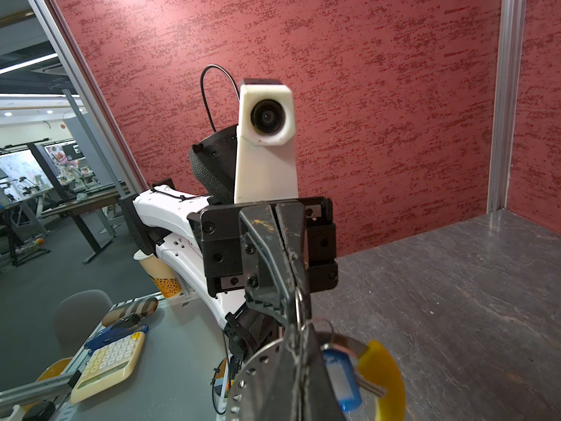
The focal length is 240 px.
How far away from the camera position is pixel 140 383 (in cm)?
55.3

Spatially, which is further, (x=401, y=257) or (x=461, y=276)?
(x=401, y=257)

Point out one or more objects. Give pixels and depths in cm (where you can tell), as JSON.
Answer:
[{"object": "keyring", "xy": [299, 303]}, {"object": "calculator", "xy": [109, 365], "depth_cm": 59.1}, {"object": "curved yellow segment", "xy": [382, 368]}, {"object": "keys", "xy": [369, 388]}, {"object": "blue tag", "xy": [340, 379]}]

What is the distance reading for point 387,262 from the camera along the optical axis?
0.638m

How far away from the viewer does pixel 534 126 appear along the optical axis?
0.554 meters

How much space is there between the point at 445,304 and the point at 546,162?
44.5 cm

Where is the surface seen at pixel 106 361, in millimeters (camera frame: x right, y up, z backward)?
(-417, -338, -606)

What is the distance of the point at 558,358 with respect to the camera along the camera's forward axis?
35.1cm

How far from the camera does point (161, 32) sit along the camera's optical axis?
0.540m

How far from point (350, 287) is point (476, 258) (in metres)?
0.320

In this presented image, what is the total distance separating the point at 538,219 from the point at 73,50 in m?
1.210

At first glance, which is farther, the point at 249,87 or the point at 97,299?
the point at 97,299

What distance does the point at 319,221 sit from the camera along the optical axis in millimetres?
191

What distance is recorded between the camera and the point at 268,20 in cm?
53.5

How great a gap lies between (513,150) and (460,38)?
1.087ft

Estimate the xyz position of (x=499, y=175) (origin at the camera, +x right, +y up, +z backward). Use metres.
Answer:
(0.663, 0.100, -0.668)

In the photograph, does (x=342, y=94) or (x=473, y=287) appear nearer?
(x=473, y=287)

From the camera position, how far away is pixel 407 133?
0.638 meters
